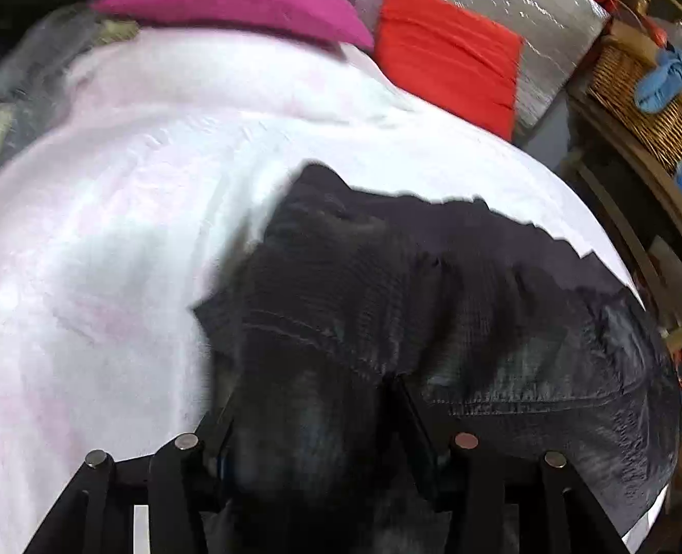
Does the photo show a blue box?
no
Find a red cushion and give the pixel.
(448, 54)
